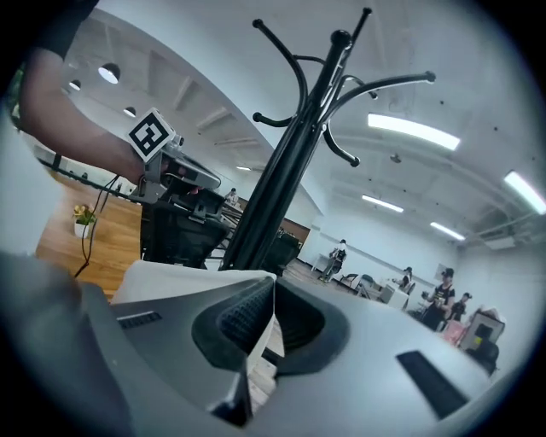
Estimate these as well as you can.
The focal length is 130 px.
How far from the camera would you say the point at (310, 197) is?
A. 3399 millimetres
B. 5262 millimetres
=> A. 3399 millimetres
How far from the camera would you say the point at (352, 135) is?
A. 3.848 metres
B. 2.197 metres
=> B. 2.197 metres
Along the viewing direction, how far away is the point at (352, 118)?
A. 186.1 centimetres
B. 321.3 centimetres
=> A. 186.1 centimetres
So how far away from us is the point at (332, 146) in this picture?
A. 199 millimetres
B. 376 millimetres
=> A. 199 millimetres
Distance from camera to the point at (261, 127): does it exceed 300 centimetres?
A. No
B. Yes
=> A. No
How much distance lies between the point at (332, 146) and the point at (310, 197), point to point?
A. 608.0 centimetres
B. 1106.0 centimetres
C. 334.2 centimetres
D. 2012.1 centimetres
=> C. 334.2 centimetres
